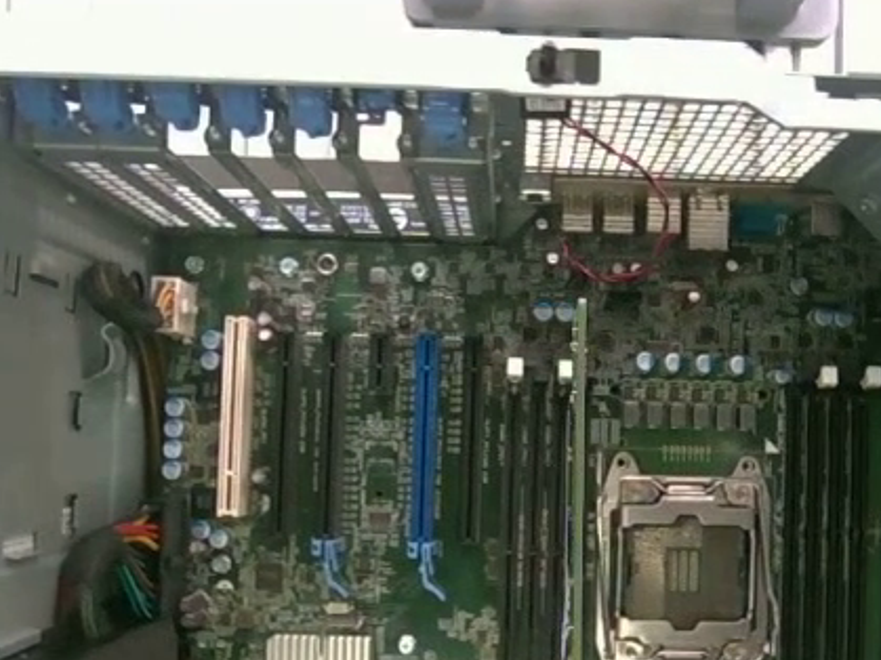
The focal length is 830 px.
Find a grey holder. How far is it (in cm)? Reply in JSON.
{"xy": [783, 3], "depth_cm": 38.0}
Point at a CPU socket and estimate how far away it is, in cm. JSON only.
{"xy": [686, 591], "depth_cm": 36.5}
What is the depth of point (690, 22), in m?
0.394
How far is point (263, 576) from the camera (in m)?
0.362
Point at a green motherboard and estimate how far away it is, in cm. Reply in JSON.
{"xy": [404, 587], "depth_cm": 36.4}
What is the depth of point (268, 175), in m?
0.288
